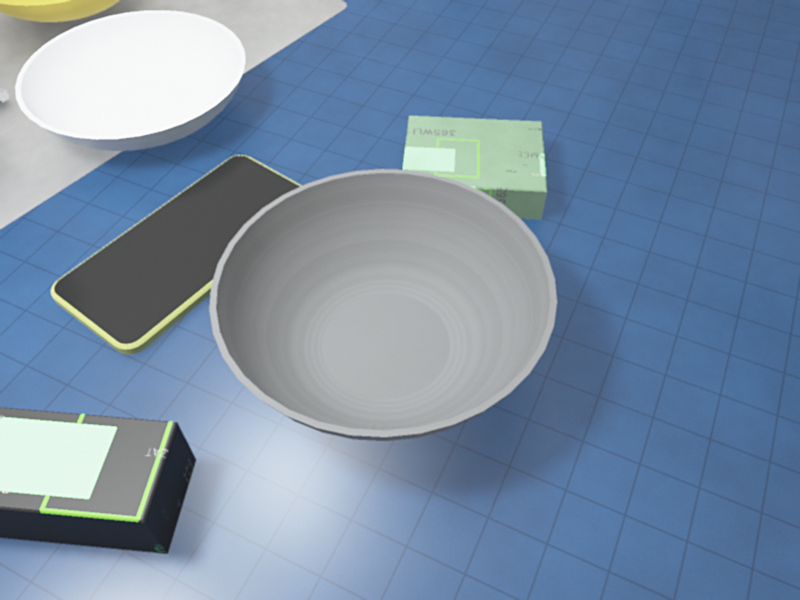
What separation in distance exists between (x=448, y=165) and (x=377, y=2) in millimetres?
251

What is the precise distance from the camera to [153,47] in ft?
1.768

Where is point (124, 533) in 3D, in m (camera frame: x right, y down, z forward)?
(-0.115, 0.098, 0.295)

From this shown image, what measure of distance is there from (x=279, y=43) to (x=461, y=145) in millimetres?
213

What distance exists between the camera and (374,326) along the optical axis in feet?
1.262

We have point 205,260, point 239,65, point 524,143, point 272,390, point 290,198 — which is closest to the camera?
point 272,390

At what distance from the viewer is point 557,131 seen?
0.497 meters

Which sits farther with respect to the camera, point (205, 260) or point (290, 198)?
point (205, 260)

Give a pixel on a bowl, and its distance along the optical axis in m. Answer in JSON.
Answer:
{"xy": [132, 79], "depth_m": 0.532}

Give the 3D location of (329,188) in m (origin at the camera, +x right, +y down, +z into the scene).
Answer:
(-0.039, -0.061, 0.387)

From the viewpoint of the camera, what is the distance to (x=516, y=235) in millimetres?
365

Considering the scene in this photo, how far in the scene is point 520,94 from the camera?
52.5cm

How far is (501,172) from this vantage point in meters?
0.433

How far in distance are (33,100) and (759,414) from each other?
0.488m

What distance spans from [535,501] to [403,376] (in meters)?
0.090

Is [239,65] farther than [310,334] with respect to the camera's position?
Yes

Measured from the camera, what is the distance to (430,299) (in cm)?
39.5

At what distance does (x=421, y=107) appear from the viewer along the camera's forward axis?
516mm
